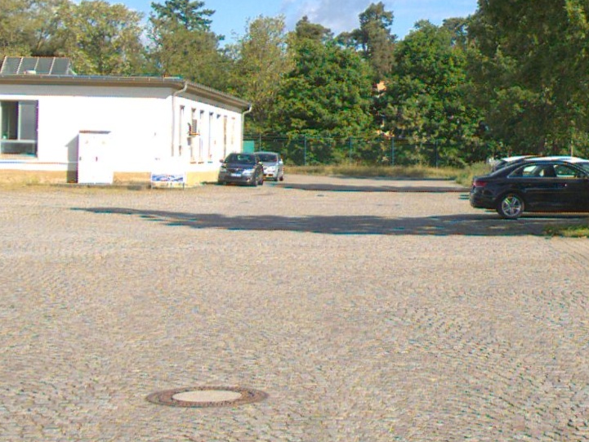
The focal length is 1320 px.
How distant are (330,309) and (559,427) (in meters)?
6.09

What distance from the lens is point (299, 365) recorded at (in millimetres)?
10018

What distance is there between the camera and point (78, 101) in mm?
54591

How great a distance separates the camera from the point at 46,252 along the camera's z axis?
69.8 feet

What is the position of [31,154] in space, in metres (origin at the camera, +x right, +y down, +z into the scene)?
(-10.94, -2.70, 56.61)

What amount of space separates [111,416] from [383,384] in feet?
6.56

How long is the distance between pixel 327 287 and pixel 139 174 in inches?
1543

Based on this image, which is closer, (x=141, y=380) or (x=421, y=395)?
(x=421, y=395)

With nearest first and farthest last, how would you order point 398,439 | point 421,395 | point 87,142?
point 398,439 < point 421,395 < point 87,142

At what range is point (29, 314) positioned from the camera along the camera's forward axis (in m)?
13.4

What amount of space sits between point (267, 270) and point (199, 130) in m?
40.6

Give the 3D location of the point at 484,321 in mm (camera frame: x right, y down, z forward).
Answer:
(1811, 918, 12526)

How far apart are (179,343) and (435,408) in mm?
3553

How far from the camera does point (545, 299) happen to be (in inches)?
565

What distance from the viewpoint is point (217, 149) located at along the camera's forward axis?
68.8m

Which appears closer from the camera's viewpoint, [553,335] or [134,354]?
[134,354]

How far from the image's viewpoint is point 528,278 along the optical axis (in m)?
17.0

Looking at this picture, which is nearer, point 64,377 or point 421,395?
point 421,395

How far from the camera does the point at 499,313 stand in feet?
43.4

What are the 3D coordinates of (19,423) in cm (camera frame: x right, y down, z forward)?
(-160, 112, 801)

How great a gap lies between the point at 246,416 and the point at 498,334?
13.8 ft

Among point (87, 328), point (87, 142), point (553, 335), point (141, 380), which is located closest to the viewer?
point (141, 380)

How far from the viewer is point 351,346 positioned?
1104 cm
